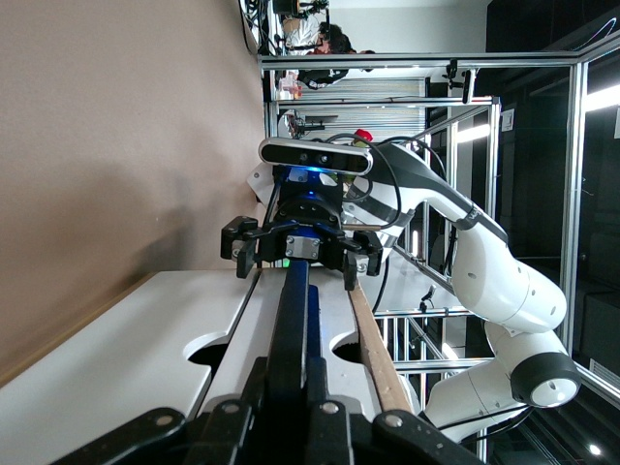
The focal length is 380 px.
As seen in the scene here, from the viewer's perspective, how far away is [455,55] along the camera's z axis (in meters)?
1.32

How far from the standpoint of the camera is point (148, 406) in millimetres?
165

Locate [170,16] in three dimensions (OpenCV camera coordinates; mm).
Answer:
(-180, -278, 471)

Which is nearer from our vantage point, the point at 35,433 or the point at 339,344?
the point at 35,433

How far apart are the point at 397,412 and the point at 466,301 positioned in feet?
1.69

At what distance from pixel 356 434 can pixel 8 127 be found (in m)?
0.24

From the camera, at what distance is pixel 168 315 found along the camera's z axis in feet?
0.86

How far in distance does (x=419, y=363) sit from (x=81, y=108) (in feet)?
4.65

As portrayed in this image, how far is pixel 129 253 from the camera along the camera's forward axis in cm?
34.2

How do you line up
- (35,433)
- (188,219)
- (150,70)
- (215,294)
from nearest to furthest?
(35,433) < (215,294) < (150,70) < (188,219)

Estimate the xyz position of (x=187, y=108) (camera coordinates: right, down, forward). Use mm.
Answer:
(-176, -179, 523)

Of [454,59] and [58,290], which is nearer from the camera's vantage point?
[58,290]

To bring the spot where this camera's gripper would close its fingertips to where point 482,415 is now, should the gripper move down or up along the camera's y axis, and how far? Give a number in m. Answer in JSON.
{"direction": "down", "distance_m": 0.256}

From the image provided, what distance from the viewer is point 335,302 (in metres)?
0.27

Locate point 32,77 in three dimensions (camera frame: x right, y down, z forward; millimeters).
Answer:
(-170, -97, 226)

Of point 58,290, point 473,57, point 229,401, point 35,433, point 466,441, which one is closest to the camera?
point 229,401

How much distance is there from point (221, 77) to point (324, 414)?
76.7 cm

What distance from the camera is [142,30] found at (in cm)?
38.6

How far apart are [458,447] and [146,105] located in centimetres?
41.0

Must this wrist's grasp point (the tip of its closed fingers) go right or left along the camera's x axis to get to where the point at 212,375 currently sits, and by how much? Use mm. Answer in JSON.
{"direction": "left", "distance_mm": 46}

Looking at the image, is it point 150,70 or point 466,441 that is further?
point 466,441

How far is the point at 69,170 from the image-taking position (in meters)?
0.26

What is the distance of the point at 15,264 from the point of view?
0.678 ft

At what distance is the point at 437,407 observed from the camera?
0.74 metres

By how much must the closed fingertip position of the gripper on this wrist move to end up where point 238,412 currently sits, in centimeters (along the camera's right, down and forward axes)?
(-1.3, -0.8, -4.9)

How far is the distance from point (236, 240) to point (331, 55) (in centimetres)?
120.7

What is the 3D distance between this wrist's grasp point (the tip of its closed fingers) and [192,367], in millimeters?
62
